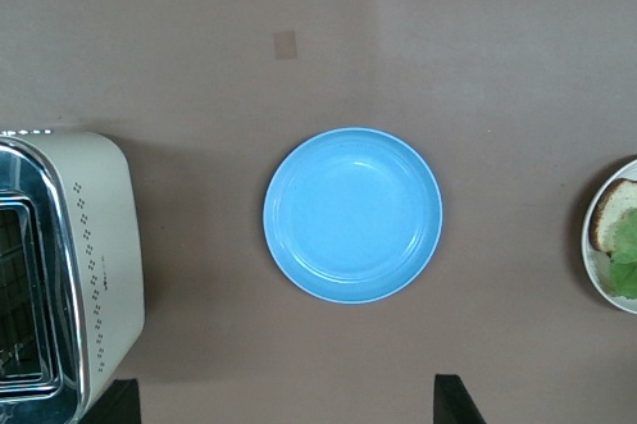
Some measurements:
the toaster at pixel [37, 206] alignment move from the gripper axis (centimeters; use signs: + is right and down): [-20.5, -3.9]
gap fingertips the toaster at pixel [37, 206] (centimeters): 29.8
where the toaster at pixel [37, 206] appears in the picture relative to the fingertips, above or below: above
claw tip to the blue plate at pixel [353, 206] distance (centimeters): 40.7
